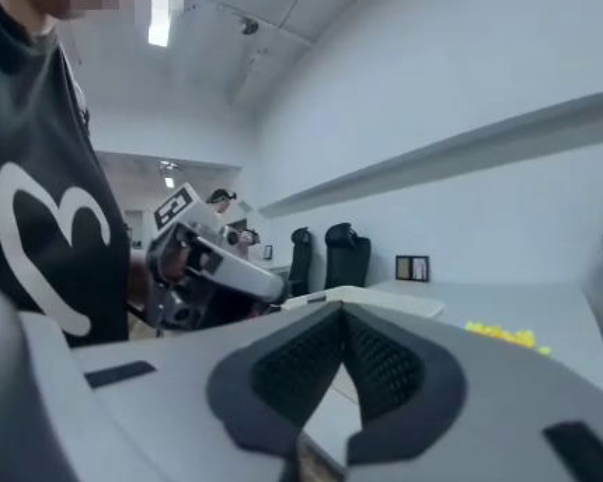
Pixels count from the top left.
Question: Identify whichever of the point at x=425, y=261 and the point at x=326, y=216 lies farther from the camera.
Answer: the point at x=326, y=216

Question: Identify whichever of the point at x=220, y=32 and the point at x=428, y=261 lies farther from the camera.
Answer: the point at x=220, y=32

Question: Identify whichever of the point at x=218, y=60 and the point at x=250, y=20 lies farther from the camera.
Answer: the point at x=218, y=60

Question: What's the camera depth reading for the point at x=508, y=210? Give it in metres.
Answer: 0.64 metres

